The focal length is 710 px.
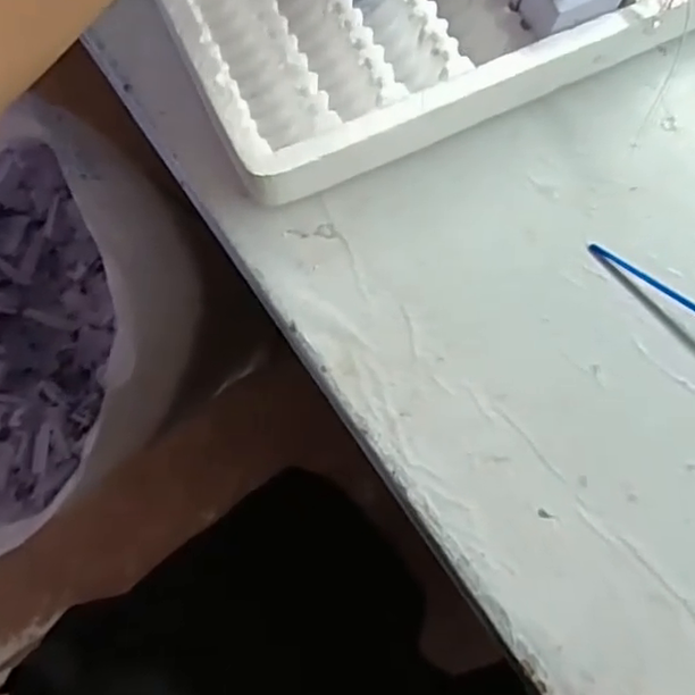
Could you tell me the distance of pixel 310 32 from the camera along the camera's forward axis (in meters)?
0.324

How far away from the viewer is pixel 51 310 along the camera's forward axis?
71.8 centimetres

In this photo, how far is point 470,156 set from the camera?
1.069 feet

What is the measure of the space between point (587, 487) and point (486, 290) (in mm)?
92

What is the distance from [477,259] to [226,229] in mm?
113

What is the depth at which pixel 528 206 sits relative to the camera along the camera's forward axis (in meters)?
0.323

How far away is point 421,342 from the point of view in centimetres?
31.1

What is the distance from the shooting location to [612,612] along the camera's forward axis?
0.296 m

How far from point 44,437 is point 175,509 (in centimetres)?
43.5

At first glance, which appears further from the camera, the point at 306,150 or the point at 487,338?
the point at 487,338

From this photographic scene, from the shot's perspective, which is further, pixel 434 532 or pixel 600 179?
pixel 600 179

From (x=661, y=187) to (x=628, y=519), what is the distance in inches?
5.90

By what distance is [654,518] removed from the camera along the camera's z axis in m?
0.303

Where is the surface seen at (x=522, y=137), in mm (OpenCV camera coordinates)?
(83, -99, 328)

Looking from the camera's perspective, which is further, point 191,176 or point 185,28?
point 191,176

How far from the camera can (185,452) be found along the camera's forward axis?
41.60 inches

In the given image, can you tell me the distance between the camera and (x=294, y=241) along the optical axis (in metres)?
0.315

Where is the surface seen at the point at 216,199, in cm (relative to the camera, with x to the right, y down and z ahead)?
(-5.9, -6.7, 31.5)

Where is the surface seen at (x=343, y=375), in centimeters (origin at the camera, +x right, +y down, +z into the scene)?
(-0.2, 1.1, 30.6)

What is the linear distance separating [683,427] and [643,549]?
5.3 centimetres

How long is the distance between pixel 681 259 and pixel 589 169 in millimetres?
58
